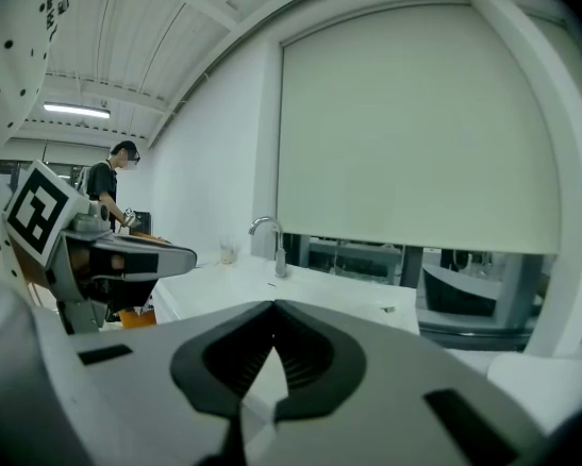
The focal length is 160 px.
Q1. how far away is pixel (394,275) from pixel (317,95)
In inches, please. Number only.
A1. 52.7

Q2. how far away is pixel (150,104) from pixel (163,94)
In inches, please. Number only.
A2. 10.5

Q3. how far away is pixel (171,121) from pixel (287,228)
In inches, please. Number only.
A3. 110.8

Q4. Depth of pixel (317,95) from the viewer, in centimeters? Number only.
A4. 76.3

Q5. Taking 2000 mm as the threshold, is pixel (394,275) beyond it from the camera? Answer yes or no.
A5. No.

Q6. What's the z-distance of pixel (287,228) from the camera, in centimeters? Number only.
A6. 94.2

